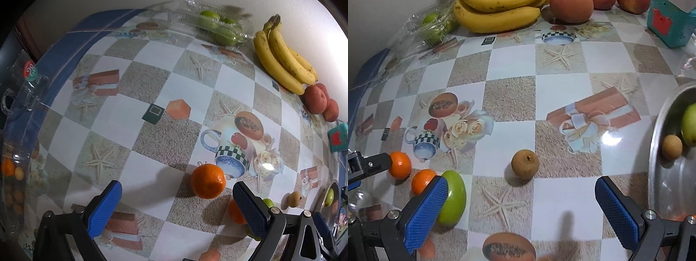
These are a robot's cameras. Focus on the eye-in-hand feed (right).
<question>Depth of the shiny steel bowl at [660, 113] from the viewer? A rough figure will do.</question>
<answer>12 cm</answer>
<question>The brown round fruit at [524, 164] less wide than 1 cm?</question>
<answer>no</answer>
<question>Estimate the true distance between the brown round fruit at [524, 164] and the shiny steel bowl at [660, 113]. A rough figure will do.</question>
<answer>14 cm</answer>
